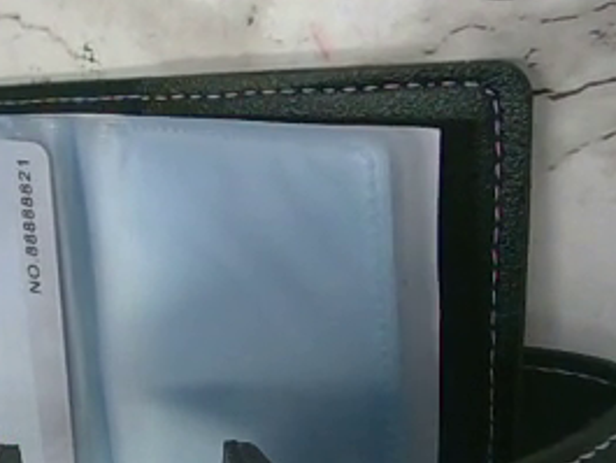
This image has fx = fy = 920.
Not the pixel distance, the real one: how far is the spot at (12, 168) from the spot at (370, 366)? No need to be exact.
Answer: 7 cm
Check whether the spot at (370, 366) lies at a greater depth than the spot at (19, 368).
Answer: No
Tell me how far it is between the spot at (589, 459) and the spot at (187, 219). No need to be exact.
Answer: 7 cm
